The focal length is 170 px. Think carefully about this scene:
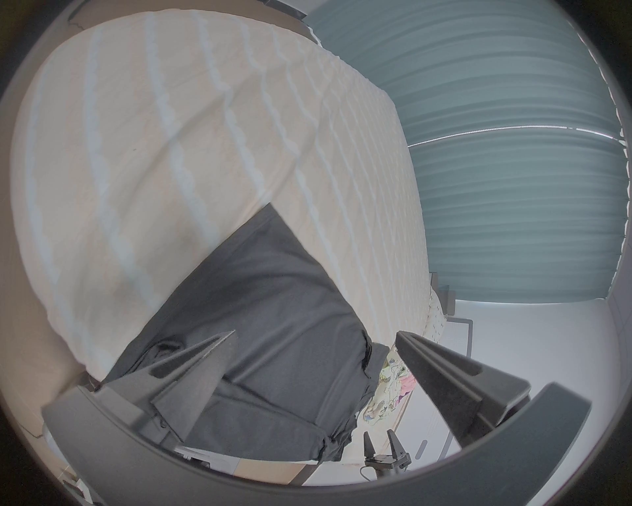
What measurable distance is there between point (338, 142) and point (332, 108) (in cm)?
9.0

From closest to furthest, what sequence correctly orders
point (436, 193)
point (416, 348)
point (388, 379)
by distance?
point (416, 348), point (388, 379), point (436, 193)

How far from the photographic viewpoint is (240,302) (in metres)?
0.167

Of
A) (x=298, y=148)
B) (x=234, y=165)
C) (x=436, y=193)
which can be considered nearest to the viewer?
(x=234, y=165)

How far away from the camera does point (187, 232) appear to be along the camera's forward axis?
0.135m

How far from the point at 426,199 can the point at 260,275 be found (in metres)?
1.684

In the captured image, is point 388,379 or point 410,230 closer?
point 388,379

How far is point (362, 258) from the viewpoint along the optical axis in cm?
38.1

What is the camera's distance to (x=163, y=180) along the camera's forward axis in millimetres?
115

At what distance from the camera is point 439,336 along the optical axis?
128.5cm

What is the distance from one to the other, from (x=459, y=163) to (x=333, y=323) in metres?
1.584

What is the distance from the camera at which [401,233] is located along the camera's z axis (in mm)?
633

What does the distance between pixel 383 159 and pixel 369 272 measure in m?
0.405

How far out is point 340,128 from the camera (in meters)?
0.333

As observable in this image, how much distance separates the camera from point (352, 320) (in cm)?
33.0

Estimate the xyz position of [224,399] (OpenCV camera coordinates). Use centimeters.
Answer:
(-9.9, 16.2, 13.8)

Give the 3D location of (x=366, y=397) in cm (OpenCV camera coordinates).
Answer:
(16.2, 44.8, 41.8)

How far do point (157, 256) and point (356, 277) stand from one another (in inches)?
13.34

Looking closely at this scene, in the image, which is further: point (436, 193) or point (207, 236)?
point (436, 193)

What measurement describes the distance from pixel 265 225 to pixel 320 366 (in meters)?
0.253

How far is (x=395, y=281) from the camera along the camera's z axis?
56.3cm

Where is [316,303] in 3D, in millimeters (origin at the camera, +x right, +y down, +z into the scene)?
(3, 77, 252)

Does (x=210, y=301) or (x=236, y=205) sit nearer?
(x=210, y=301)
